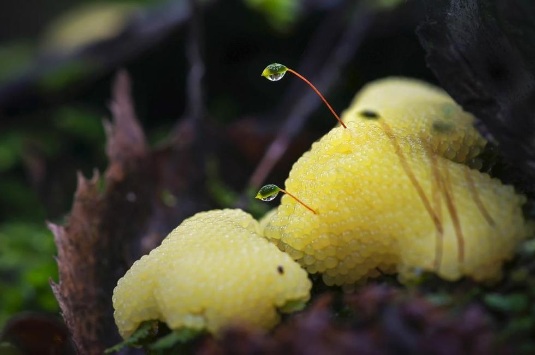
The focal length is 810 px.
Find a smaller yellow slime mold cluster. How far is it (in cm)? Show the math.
Pixel: (211, 278)
Edges: (114, 291), (299, 266)
Apparent size = √((299 − 114)² + (291 − 266)²) = 187 px
Real size ≈ 1.4 cm
Distance = focal length × real size / apparent size = 810 × 1.4 / 187 = 6.1 cm
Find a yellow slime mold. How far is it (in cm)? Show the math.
Pixel: (393, 209)
Edges: (284, 196), (526, 227)
Apparent size = √((526 − 284)² + (227 − 196)²) = 244 px
Real size ≈ 1.9 cm
Distance = focal length × real size / apparent size = 810 × 1.9 / 244 = 6.3 cm
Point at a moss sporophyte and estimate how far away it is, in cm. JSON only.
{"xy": [280, 72], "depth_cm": 6.7}
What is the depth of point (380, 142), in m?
0.065
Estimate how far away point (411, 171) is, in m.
0.063
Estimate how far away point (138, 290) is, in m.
0.062
